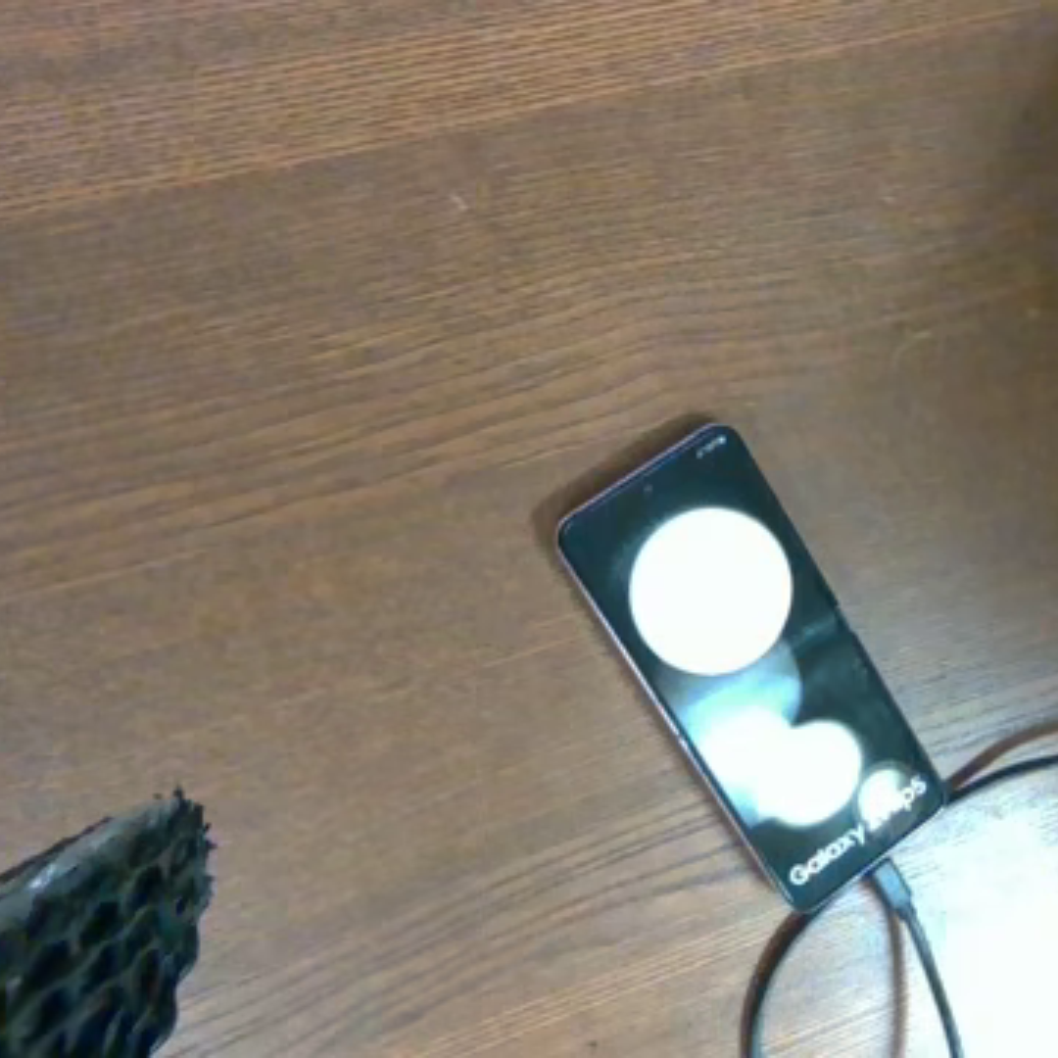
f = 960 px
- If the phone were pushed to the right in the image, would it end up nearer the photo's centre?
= no
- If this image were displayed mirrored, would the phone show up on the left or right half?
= left
